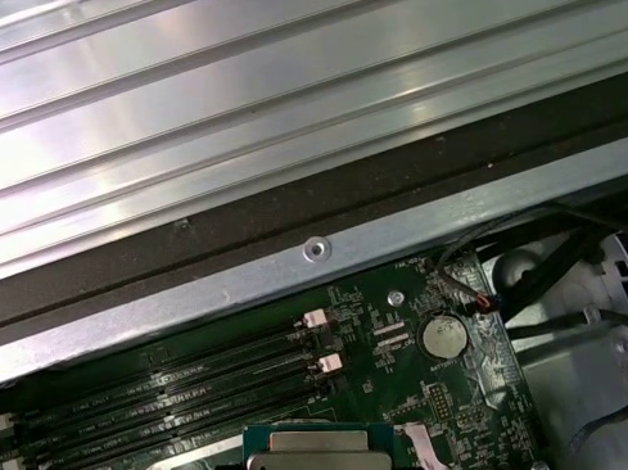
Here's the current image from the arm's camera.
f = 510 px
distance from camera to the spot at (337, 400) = 23.3 cm.
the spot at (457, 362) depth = 23.7 cm.
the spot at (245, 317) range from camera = 23.8 cm.
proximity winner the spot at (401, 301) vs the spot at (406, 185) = The spot at (406, 185).
